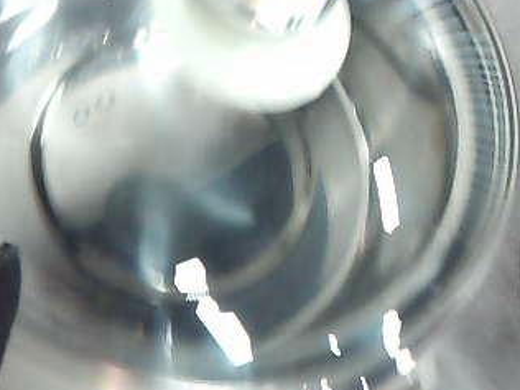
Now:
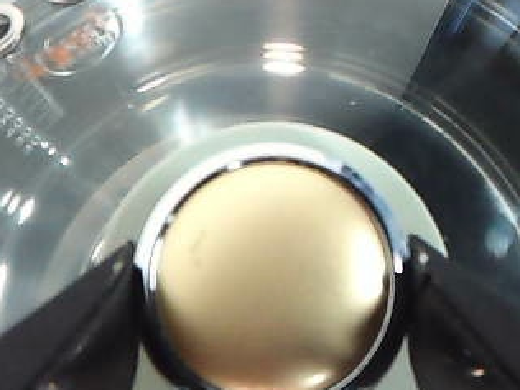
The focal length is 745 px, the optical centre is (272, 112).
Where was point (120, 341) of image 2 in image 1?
on the gripper
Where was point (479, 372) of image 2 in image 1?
on the gripper
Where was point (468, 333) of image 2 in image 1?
on the gripper
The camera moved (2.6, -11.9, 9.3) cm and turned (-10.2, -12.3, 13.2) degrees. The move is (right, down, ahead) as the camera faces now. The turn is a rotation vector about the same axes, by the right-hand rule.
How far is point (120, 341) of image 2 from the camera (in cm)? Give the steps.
Match in image 1: it moves with the camera, so can't triangulate
Depth ≈ 10.8 cm
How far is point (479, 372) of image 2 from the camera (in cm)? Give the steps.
Match in image 1: it moves with the camera, so can't triangulate
Depth ≈ 9.1 cm
